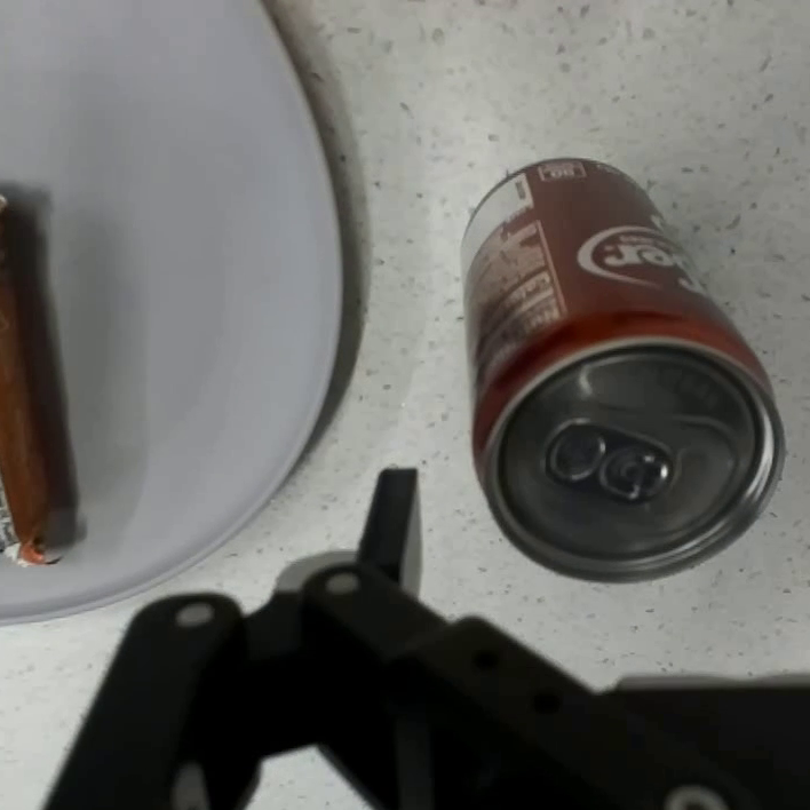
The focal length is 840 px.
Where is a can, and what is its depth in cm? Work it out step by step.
Location: (611, 376)
Endpoints: (472, 457), (711, 298)
Apparent span = √((711 − 472)² + (457 − 298)²) = 287 px
Real span ≈ 5.2 cm
Depth = focal length × real span ÷ apparent span = 840 × 5.2 ÷ 287 = 15.2 cm
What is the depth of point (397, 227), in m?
0.231
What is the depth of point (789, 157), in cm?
22.7
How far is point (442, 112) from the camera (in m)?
0.215
